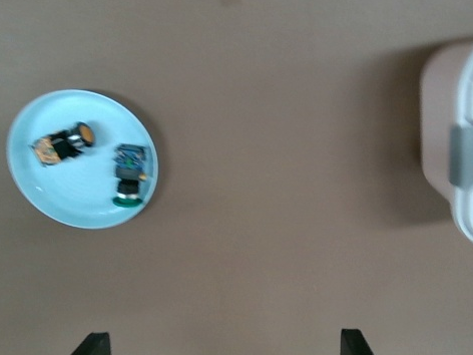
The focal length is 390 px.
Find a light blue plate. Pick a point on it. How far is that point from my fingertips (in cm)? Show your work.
Where the fingertips would meet: at (228, 337), depth ≈ 16.4 cm
Light blue plate: at (72, 191), depth ≈ 53.2 cm
Forward = object depth − fingertip depth = 53.2 − 16.4 = 36.8 cm
Right of the fingertips ≈ -23.7 cm
Down from the fingertips ≈ -6.2 cm
Distance = √(forward² + right² + down²) = √(36.8² + (-23.7)² + (-6.2)²) = 44.2 cm
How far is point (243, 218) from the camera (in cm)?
55.9
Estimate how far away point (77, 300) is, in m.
0.592
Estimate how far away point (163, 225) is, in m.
0.557
